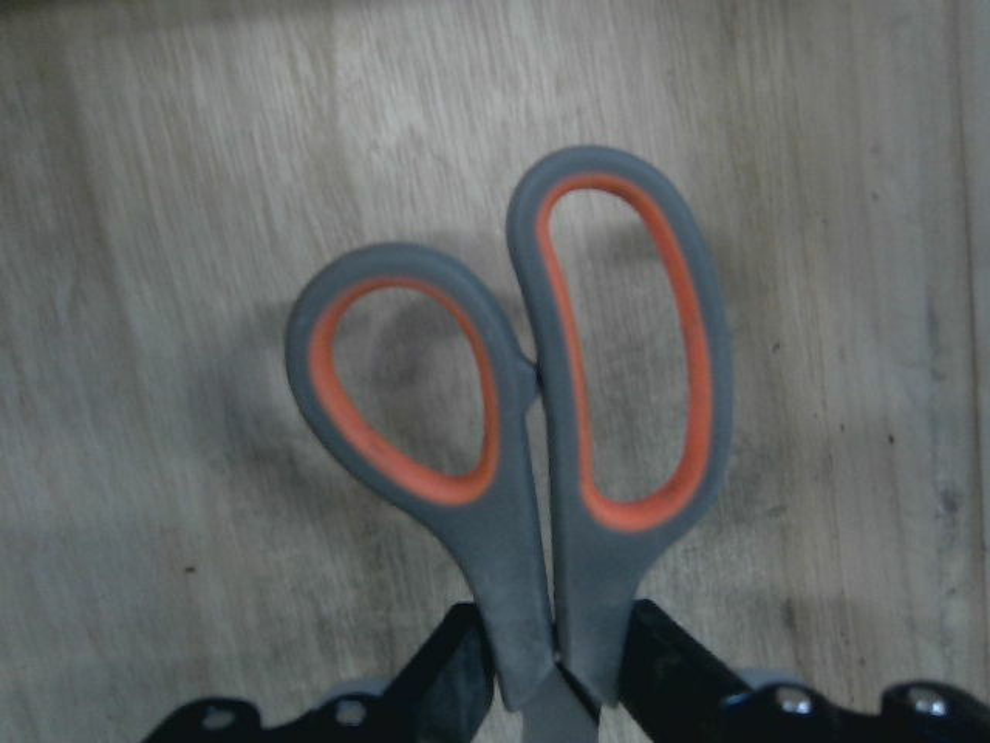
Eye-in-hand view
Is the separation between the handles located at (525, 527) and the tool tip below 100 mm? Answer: Yep
